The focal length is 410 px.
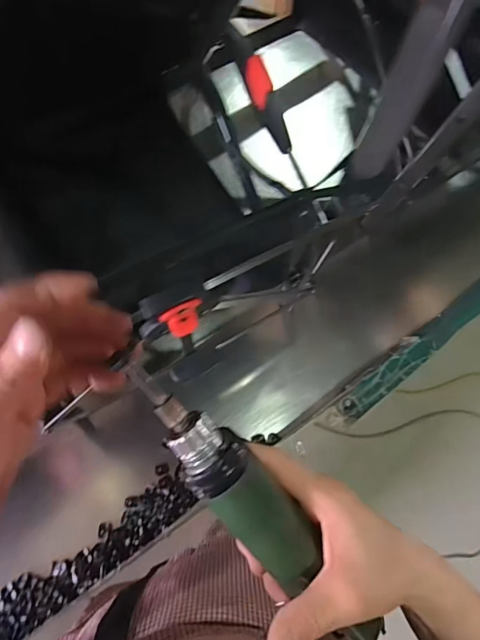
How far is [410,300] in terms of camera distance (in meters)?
1.075

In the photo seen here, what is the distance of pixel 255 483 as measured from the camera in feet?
0.766

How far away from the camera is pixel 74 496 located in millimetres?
916

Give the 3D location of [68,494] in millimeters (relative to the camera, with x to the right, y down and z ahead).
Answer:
(-375, 383, 907)

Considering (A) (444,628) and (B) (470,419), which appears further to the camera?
(B) (470,419)

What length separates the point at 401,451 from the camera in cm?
140.3

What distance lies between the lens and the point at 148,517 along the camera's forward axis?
544 mm

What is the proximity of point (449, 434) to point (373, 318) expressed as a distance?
63.4 cm

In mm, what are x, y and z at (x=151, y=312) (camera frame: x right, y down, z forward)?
(-66, -5, 311)

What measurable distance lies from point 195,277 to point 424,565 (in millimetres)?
276

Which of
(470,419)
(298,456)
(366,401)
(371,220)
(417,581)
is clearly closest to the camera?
(417,581)

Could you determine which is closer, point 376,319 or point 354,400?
point 354,400

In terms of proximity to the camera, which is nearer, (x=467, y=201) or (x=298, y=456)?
(x=298, y=456)

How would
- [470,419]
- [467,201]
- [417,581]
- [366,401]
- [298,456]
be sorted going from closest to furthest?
1. [417,581]
2. [366,401]
3. [298,456]
4. [467,201]
5. [470,419]

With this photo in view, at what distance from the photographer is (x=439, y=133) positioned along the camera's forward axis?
0.521m

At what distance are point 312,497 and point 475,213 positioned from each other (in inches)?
38.35

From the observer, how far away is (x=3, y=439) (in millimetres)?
184

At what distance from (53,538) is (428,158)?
3.228 ft

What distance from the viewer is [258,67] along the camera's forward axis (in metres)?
0.381

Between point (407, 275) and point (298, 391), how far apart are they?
38.3cm

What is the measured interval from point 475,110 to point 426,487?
123.8 cm

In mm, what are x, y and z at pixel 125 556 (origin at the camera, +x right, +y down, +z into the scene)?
(-145, 300, 527)

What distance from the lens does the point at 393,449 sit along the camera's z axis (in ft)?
4.645
